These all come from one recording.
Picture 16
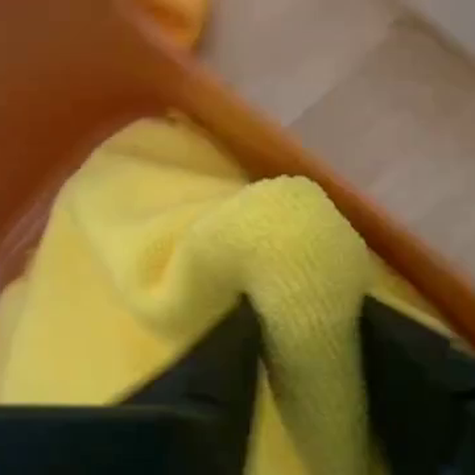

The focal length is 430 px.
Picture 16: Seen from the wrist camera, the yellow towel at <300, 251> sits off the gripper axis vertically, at 2.3 cm up.
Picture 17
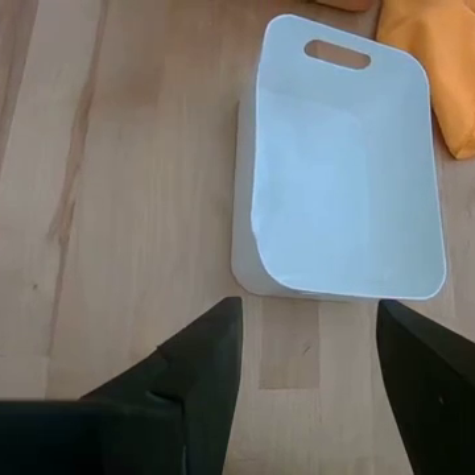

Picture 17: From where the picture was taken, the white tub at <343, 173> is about 37.9 cm away.
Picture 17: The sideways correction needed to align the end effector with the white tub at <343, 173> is 5.1 cm right.
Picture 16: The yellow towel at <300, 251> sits 9.0 cm from the camera.
